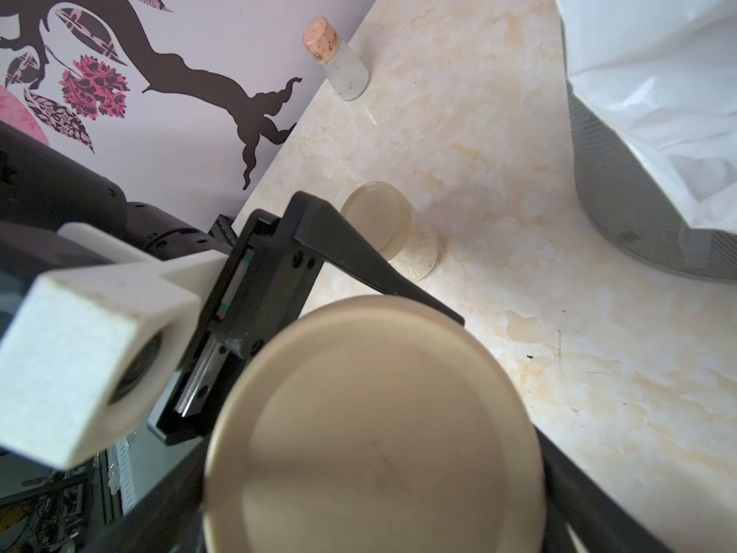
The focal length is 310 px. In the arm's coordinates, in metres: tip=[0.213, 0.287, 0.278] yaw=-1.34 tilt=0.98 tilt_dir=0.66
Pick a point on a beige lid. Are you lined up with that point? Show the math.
Beige lid: pixel (374, 446)
Where the gripper would land, going straight down: (376, 442)
Error right in the image ≈ 0.013 m
Error up in the image ≈ 0.001 m
Image right, in the arm's axes = (cos(yaw), sin(yaw)) = (cos(-1.34), sin(-1.34)) = (0.229, -0.973)
Image up, in the arm's axes = (-sin(yaw), cos(yaw)) = (0.973, 0.229)
Move = error right × image right + error up × image up = 0.013 × (0.229, -0.973) + 0.001 × (0.973, 0.229) = (0.004, -0.012) m
Target = tip + move = (0.213, 0.287) + (0.004, -0.012) = (0.217, 0.275) m
Length of the move = √(0.004² + (-0.012)²) = 0.013 m
Lined up (within 0.02 m)? 0.013 < 0.02, so yes
